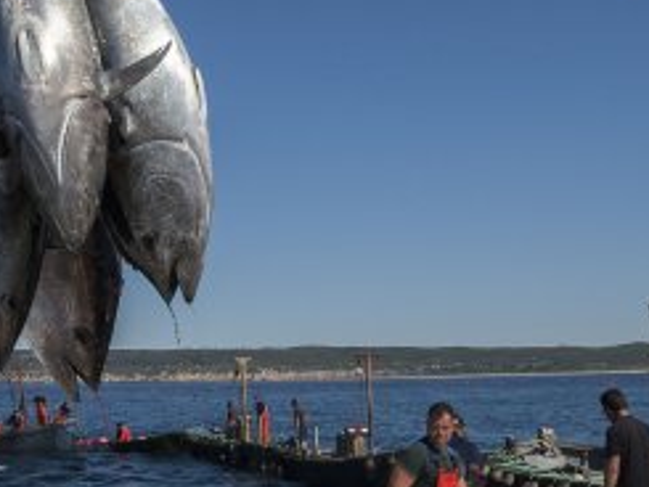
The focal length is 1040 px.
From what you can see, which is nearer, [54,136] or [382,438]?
[54,136]

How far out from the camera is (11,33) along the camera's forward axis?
2.95 m

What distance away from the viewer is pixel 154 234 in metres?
3.02

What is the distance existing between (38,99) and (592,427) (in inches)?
2764

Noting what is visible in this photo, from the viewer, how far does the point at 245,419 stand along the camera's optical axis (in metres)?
39.4

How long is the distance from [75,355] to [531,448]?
26.4 meters

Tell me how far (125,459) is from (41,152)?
42.7m

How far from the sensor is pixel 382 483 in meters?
28.8

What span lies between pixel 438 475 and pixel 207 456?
35.6 meters

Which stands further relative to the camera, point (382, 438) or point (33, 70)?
point (382, 438)

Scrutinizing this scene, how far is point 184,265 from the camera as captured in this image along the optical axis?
122 inches

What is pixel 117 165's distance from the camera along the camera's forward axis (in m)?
3.08

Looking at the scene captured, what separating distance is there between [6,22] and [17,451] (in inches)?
1622

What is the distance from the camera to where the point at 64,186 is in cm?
277

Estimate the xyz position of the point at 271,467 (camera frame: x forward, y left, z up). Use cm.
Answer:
(3520, 184, -751)

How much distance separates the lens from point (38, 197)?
2826mm

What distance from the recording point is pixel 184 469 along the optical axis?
39224 mm

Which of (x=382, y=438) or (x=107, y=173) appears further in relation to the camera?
(x=382, y=438)

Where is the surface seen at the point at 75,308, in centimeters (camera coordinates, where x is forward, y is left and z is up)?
(327, 80, -21)

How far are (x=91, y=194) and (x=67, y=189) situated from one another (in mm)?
89

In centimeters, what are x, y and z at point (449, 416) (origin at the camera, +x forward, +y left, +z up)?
(694, -77, -111)
